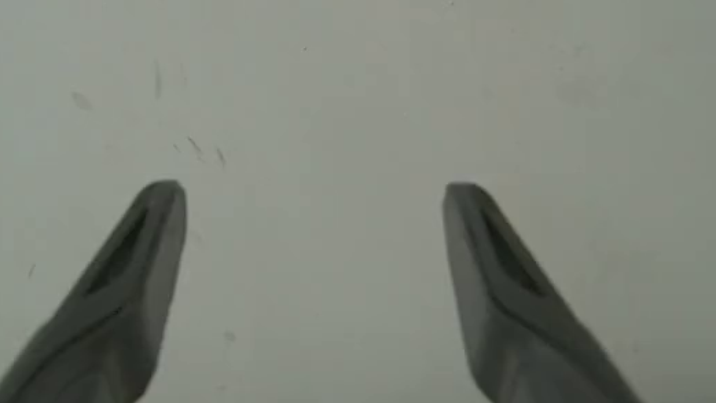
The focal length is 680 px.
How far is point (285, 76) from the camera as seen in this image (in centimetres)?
50.1

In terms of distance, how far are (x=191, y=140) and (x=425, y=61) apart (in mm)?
188

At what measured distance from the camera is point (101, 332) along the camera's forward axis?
0.081m

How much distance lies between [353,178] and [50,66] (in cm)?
25.0

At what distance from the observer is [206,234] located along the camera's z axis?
535 millimetres

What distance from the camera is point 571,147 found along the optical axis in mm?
511

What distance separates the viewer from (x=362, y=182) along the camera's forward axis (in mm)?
522

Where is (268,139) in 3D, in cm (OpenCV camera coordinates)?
(-6.9, -4.7, 51.5)

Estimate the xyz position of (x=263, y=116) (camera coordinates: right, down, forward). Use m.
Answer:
(-0.072, -0.065, 0.510)

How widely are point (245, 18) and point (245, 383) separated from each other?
0.967ft

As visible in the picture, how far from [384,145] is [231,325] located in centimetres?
19.2

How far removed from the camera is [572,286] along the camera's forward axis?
542 mm

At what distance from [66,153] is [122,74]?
0.079 m

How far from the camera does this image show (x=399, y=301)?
1.800 ft

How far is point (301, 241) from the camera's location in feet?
1.760

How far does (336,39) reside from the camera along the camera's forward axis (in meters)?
0.492

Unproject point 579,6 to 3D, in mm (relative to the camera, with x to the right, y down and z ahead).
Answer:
(158, -140, 483)

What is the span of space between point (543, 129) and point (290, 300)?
0.772 ft
